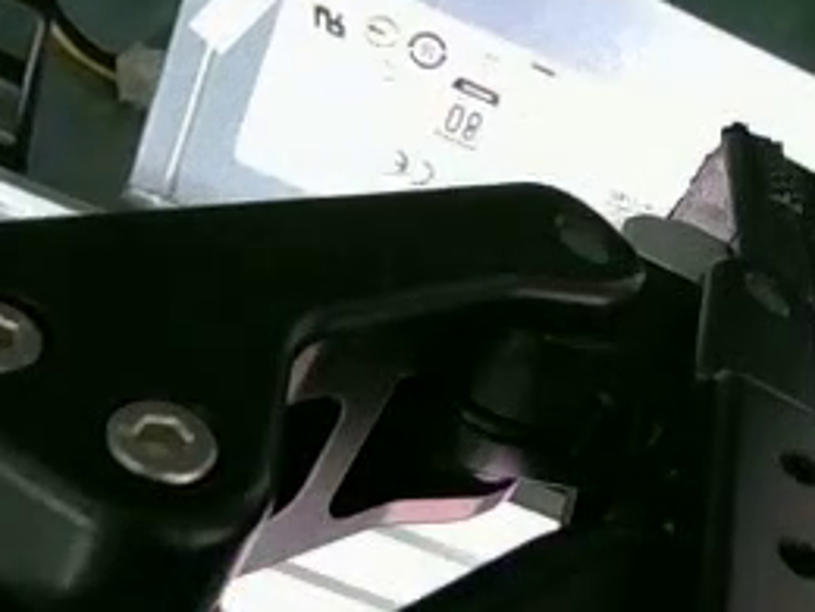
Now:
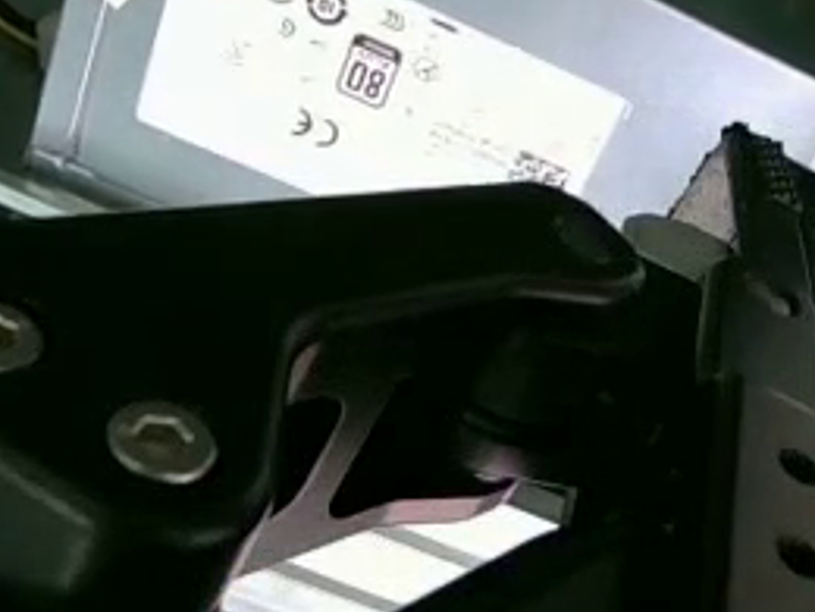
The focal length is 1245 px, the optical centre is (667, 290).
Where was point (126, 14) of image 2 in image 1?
[230, 58]
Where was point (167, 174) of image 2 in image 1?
hidden
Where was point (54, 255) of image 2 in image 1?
on the gripper
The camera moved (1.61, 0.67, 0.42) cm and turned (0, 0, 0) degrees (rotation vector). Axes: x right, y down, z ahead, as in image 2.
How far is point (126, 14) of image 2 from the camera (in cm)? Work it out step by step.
In image 1: (230, 58)
Lens distortion: small
With the camera's turn undone = (230, 58) rotated by (0, 0, 0) degrees = (230, 58)
Shift in x = 230 − 126 = 104 px
Pixels from centre = 230 − 667 = -437 px
Depth = (focal length × move right − pixels from centre × move ahead) ÷ shift = (1245 × 1.61 − (-437) × 0.42) ÷ 104 = (2004.45 − (-183.54)) ÷ 104 = 2187.99 ÷ 104 = 21.0 cm
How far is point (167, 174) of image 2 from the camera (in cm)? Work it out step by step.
In image 1: hidden, so can't triangulate
Estimated depth ≈ 22.5 cm
